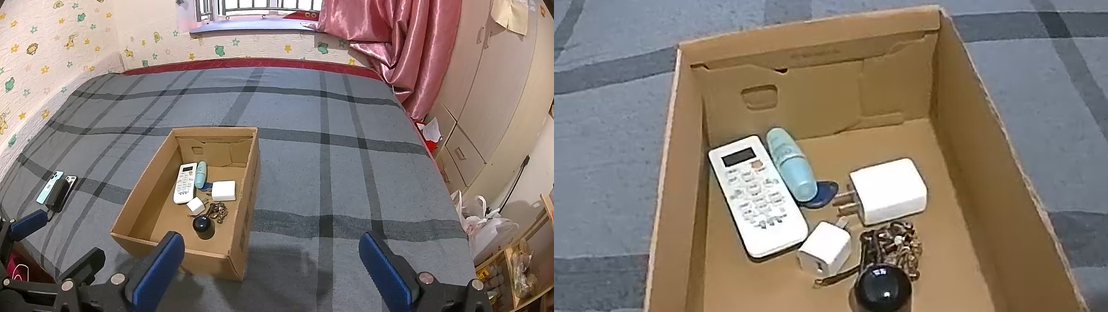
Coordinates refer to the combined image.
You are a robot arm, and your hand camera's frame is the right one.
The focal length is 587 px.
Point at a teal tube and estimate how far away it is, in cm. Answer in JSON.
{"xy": [789, 162], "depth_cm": 47.0}
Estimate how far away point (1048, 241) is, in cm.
29.1
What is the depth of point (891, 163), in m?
0.449
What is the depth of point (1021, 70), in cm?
55.2
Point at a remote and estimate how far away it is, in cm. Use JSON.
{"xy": [757, 198], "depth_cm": 45.2}
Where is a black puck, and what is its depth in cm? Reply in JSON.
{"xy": [882, 299], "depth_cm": 36.0}
